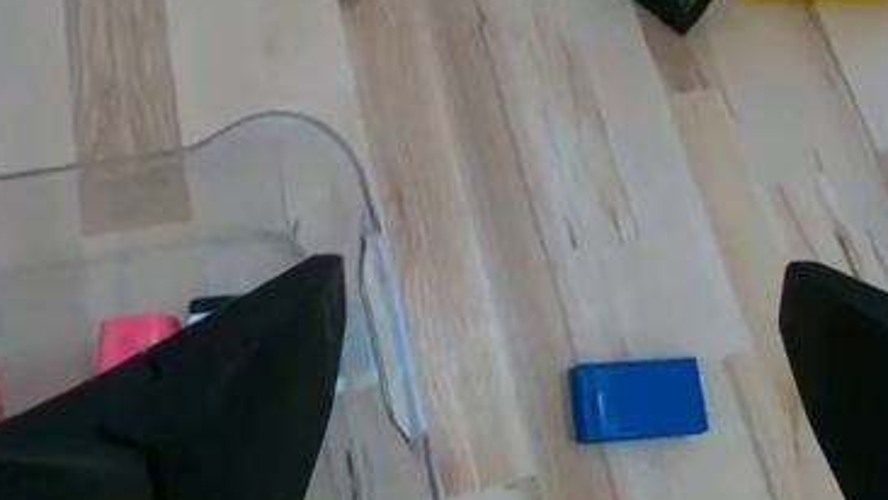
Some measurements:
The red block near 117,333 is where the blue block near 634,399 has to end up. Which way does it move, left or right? Left.
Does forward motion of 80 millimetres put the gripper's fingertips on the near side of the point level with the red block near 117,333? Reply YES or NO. YES.
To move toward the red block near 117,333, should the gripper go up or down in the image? Down.
